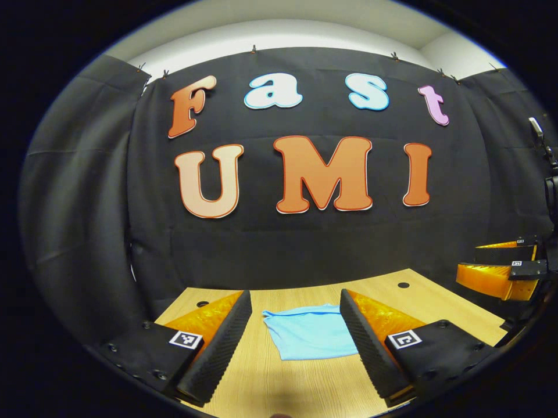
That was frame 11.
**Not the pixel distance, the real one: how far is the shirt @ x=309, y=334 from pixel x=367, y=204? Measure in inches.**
Just about 22.0 inches.

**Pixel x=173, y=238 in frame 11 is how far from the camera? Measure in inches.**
28.0 inches from the camera.

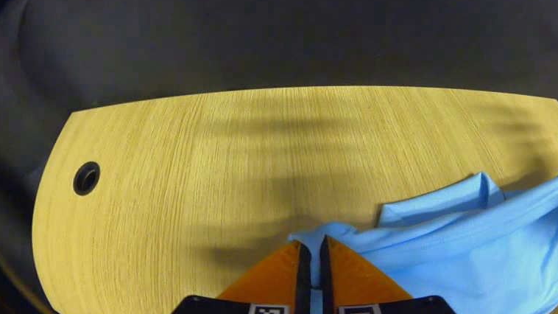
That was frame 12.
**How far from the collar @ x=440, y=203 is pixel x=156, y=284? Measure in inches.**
~11.8 inches

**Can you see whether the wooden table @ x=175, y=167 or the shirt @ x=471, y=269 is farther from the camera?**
the wooden table

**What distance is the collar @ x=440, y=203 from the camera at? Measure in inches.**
Maybe 7.7 inches.

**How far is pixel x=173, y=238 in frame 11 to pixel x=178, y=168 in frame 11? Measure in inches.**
That's roughly 13.1 inches.

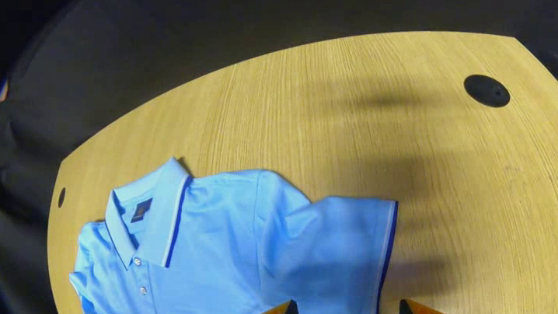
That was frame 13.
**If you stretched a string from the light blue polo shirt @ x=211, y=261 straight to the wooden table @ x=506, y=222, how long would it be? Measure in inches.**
Straight line: 9.7 inches.

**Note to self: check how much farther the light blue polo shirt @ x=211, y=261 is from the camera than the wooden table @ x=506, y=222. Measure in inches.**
Close to 3.1 inches.

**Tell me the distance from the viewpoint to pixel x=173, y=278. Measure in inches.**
That's 8.2 inches.

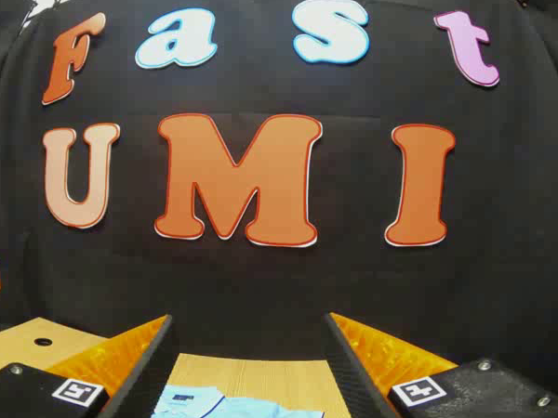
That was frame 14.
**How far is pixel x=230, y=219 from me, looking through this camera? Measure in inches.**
Around 24.6 inches.

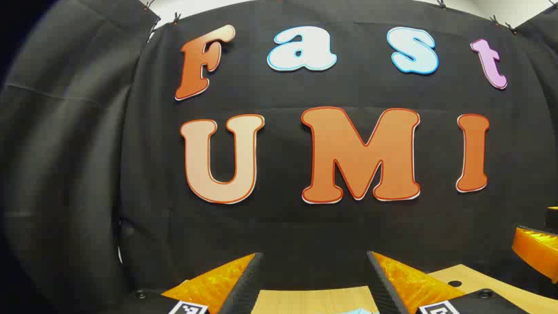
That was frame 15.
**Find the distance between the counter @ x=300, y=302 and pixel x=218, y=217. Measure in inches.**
Approximately 16.6 inches.

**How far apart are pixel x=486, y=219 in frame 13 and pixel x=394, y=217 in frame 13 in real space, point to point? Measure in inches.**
It comes to 2.9 inches.

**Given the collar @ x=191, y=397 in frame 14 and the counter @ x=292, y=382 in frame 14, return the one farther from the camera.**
The counter, I'd say.

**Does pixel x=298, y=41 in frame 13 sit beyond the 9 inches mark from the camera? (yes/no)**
yes

